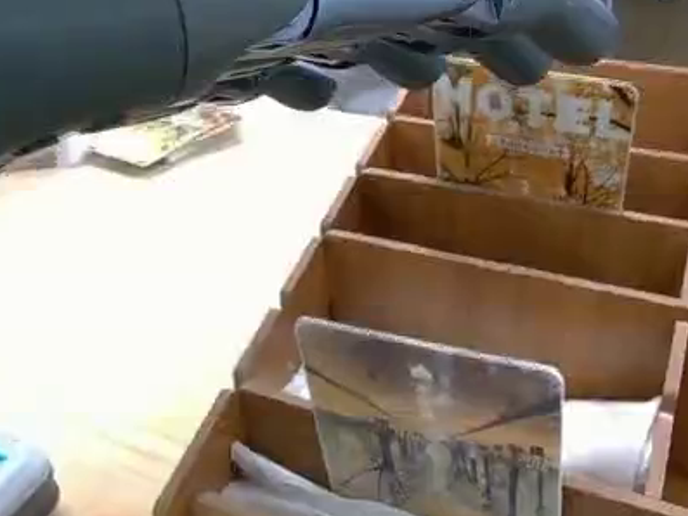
| the point at x=14, y=341 distance from viewpoint | 35 centimetres. |
| the point at x=397, y=180 distance from the point at x=217, y=269 | 21 centimetres. |
| Distance (the point at x=205, y=212, the point at x=517, y=473) | 37 centimetres. |
| 3D dist the point at x=482, y=428 to the point at x=389, y=321 | 8 centimetres. |
| the point at x=397, y=180 observed depth | 22 centimetres. |
